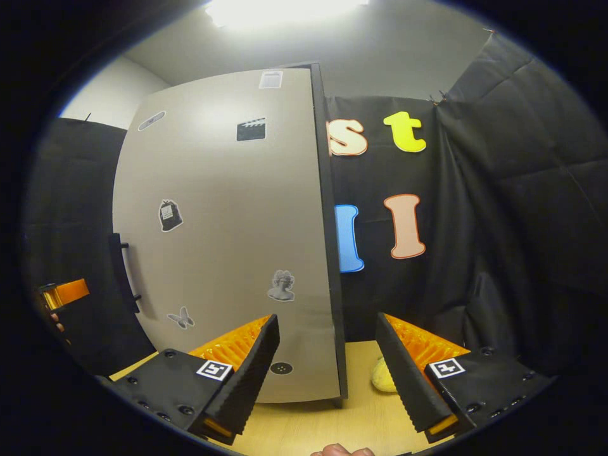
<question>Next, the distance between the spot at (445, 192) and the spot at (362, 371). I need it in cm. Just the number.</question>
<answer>93.6</answer>
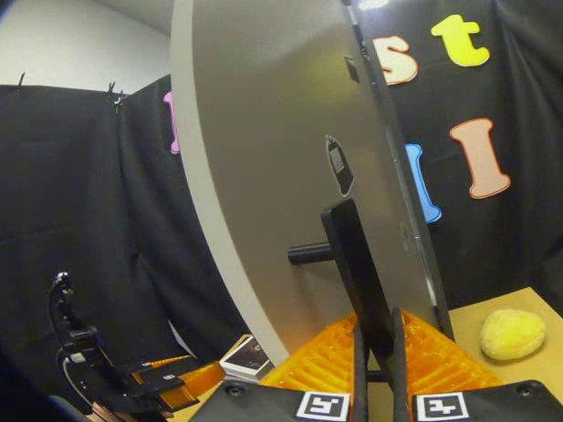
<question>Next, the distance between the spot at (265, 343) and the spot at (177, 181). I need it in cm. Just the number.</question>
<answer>111.2</answer>
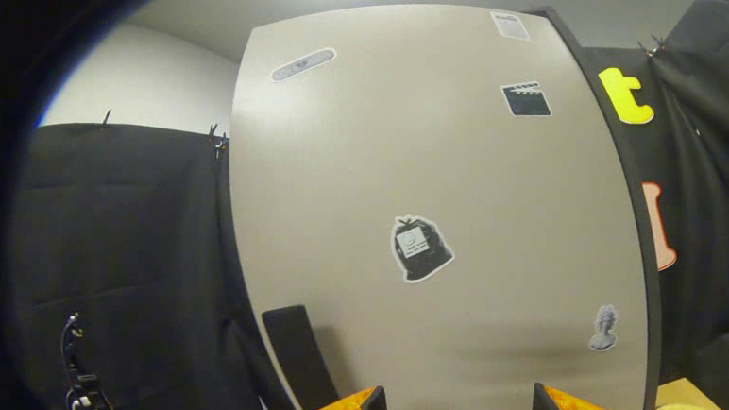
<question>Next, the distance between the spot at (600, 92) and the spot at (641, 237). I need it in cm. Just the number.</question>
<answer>17.8</answer>
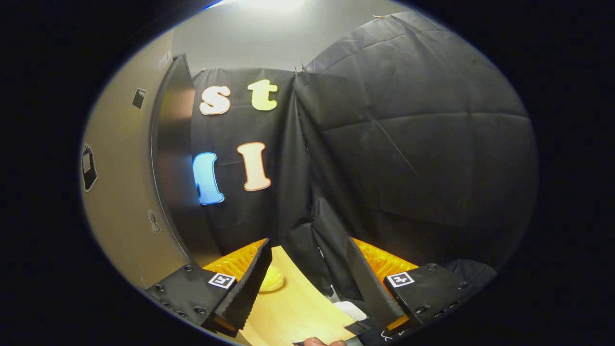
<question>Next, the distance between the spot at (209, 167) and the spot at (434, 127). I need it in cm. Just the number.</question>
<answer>94.6</answer>
